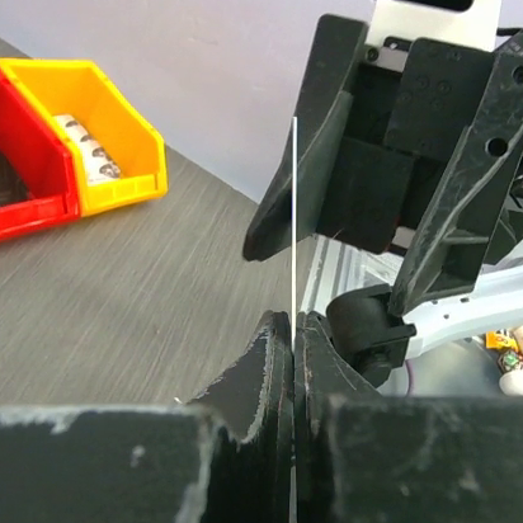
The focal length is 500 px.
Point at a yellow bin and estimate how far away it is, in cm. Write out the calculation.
Location: (60, 88)
Edge pixels: (56, 60), (136, 202)
Size in the image = √((136 - 56)² + (202 - 60)²) = 163 px
Actual size ≈ 18.4 cm
Distance from the camera = focal length × actual size / size in the image = 500 × 18.4 / 163 = 56.4 cm
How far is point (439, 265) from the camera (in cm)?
20.4
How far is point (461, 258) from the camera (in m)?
0.216
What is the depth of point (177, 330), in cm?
52.0
